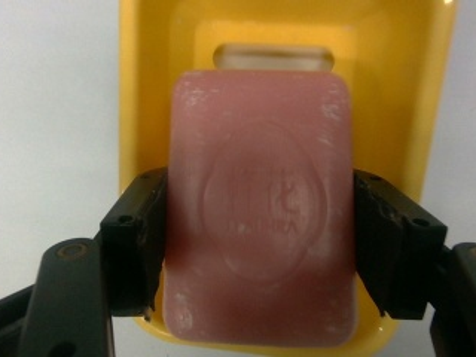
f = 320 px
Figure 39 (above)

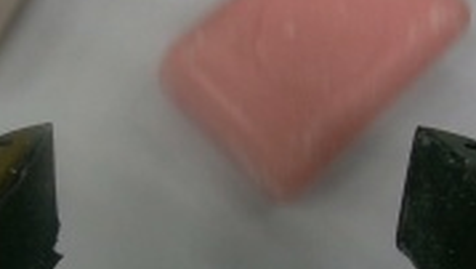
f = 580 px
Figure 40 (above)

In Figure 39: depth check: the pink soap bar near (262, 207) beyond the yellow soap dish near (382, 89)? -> no
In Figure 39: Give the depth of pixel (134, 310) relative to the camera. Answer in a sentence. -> That's 6.8 cm.
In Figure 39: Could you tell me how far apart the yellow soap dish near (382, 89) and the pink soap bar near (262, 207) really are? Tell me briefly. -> Best guess: 6.1 cm.
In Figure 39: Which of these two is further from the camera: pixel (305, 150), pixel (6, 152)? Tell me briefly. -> Farther: pixel (6, 152)
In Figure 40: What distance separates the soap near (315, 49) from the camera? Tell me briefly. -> Looks like 15.6 cm.
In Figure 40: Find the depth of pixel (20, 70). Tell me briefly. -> 17.7 cm.
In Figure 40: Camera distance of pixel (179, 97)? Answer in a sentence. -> It's 15.6 cm away.
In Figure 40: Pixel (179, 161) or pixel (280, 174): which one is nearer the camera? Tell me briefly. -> Pixel (280, 174), I think.
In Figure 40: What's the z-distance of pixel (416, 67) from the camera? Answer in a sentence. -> Pixel (416, 67) sits about 15.9 cm away.
